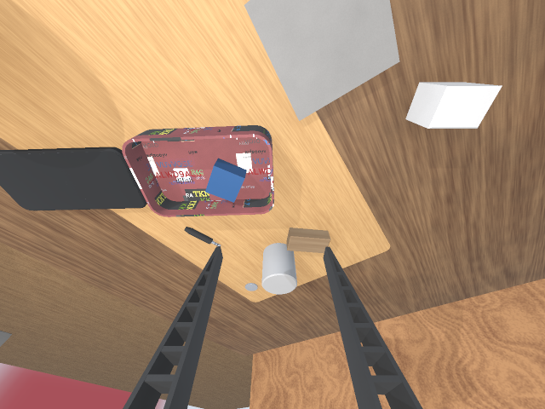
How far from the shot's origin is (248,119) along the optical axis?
178 millimetres

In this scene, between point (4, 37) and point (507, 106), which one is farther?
point (507, 106)

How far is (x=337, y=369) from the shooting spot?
1.454ft

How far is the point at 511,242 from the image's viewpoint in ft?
0.905

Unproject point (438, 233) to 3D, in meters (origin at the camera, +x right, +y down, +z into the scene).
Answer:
(0.225, 0.039, 0.265)

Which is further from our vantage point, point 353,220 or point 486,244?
point 486,244

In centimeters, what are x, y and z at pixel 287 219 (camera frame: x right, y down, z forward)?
(1.9, 1.9, 24.8)

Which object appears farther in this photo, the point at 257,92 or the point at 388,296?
the point at 388,296

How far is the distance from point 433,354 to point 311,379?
0.265m

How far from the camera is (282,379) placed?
1.617 feet

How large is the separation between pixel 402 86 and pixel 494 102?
8.7 centimetres

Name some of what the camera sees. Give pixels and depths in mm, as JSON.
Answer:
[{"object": "plug", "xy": [200, 236], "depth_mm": 255}, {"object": "coin", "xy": [251, 286], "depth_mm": 332}, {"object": "cylinder", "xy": [278, 269], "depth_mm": 236}, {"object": "block", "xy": [226, 180], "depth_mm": 191}, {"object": "tile", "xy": [324, 46], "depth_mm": 144}, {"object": "tray", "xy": [192, 164], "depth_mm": 200}]

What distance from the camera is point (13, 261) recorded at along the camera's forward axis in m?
1.308

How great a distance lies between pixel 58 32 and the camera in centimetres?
14.3

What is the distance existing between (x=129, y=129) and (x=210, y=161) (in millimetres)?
77

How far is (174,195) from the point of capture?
0.731ft

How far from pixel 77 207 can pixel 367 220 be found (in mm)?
349

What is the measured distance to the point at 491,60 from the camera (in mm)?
155
